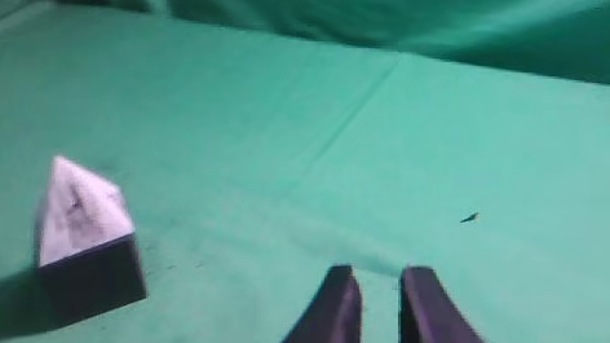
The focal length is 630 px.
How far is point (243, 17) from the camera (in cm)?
91.0
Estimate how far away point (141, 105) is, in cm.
72.0
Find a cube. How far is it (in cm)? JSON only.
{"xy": [91, 281], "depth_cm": 43.9}
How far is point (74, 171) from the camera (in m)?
0.448
